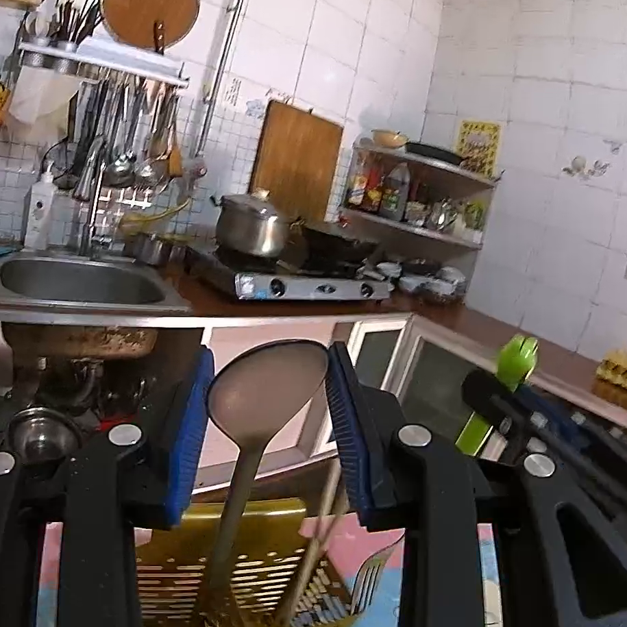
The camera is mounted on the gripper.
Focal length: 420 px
(1) Tell me how wide the pot at <251, 226> is. In metres, please. Leave out the unit.
Solution: 0.25
(2) What's the distance from my viewpoint to the pot at <251, 226>, in metres? Leave out the unit.
Solution: 1.32
